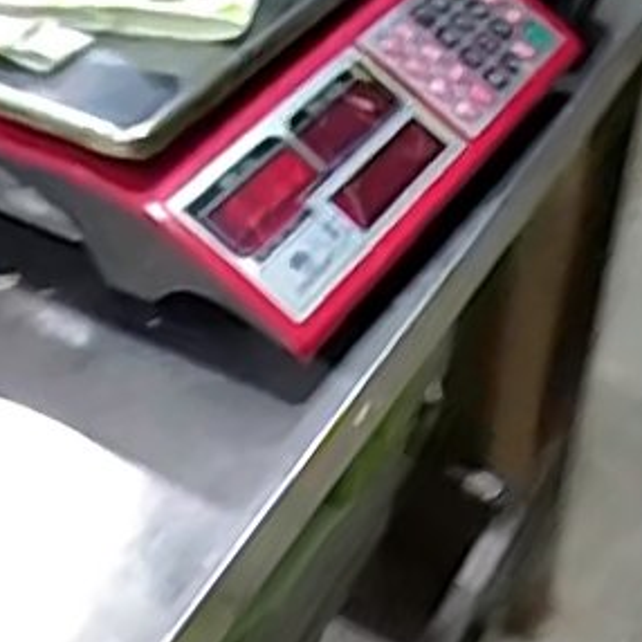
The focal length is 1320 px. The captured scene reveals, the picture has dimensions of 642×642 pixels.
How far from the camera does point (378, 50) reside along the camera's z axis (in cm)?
66.7

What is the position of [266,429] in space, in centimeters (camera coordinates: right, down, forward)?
(-2.4, 4.7, 56.9)

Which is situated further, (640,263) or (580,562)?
(640,263)

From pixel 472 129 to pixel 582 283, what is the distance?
0.727 metres

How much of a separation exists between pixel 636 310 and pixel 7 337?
5.314ft

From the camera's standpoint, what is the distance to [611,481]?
156.0 centimetres

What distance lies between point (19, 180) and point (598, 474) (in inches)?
42.35

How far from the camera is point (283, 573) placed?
0.958 metres

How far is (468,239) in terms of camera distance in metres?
0.695

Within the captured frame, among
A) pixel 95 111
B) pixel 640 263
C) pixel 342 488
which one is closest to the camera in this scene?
pixel 95 111

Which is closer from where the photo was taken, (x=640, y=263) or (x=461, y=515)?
(x=461, y=515)

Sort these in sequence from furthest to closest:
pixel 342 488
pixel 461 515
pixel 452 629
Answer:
pixel 461 515 → pixel 452 629 → pixel 342 488

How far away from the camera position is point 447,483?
4.624 ft

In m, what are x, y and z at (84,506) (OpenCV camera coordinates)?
(-0.096, 0.075, 0.541)

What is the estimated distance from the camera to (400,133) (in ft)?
2.118

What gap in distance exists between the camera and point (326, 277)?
58.1 cm

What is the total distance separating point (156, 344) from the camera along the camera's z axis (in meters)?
0.612

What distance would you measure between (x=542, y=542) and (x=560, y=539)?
0.088 ft

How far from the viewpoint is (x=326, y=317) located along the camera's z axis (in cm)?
56.1

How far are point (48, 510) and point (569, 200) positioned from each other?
0.847 metres

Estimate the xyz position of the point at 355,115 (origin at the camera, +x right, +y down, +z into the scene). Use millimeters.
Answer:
(17, -100, 637)

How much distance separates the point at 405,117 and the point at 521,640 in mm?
945
